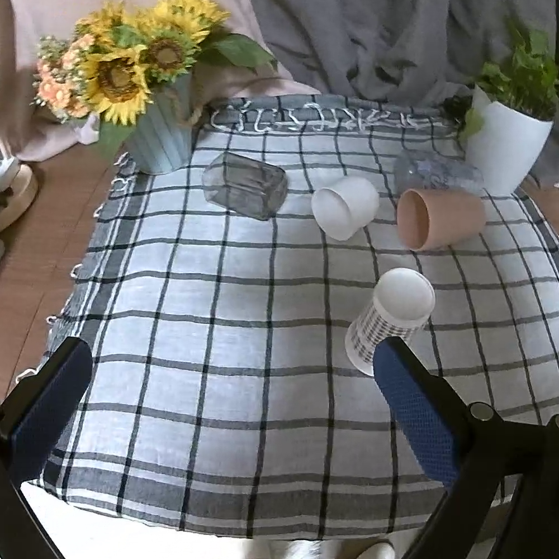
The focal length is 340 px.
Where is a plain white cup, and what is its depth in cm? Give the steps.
Position in the image: (346, 207)
Opposite edges: (334, 183), (359, 229)
Span in pixels = √((359 - 334)² + (229 - 183)²) = 52 px
Physical span ≈ 5.9 cm
Depth = focal length × physical span / span in pixels = 340 × 5.9 / 52 = 38.6 cm
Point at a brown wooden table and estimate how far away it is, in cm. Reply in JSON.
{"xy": [12, 264], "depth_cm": 44.5}
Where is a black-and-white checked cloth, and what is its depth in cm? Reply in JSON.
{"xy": [236, 365], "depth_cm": 31.5}
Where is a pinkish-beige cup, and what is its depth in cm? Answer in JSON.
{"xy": [439, 219], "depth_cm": 33.1}
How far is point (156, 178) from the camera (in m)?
0.526
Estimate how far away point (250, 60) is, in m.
0.456
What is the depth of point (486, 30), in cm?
37.5
